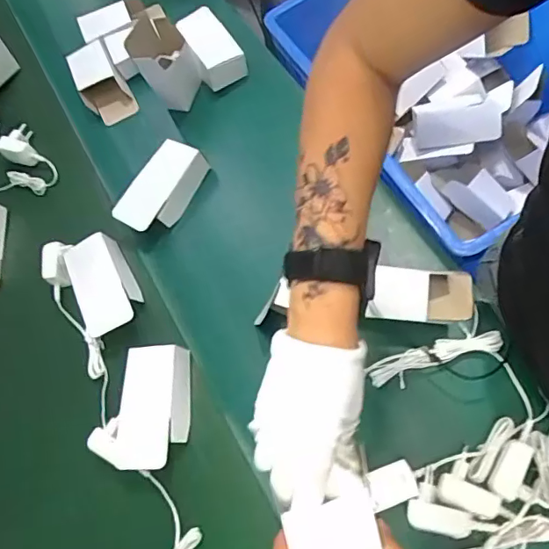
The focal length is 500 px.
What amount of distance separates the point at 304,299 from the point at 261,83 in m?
0.627

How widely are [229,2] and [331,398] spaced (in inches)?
38.16

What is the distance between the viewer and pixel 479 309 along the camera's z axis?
1.936ft

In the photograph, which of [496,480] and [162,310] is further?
[162,310]

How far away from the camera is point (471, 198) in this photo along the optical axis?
0.884 m

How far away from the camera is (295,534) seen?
1.138ft

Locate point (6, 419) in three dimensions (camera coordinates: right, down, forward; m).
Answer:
(-0.417, 0.226, 0.806)

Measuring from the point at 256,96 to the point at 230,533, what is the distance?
0.663 m

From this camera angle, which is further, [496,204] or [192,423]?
[496,204]

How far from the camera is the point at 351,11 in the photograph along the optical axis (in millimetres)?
335

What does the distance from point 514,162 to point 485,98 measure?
0.127m

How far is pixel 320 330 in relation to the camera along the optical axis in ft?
1.102

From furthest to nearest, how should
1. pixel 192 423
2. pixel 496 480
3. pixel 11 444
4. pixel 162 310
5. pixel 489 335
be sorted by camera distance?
pixel 11 444 → pixel 162 310 → pixel 192 423 → pixel 489 335 → pixel 496 480

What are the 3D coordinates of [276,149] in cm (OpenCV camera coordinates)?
(0.4, -21.8, 87.9)

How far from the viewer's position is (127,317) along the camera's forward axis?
67.4 cm

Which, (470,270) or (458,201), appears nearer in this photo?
(470,270)

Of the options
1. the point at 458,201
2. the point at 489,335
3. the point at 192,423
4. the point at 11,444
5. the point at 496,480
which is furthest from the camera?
the point at 458,201

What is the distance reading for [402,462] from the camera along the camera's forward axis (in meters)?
0.545

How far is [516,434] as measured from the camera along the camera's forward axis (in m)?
0.529

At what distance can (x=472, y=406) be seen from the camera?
568 mm

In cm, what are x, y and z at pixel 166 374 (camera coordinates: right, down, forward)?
(-13.3, 12.4, 62.8)

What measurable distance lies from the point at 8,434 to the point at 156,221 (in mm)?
415

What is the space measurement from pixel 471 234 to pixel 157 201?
578mm
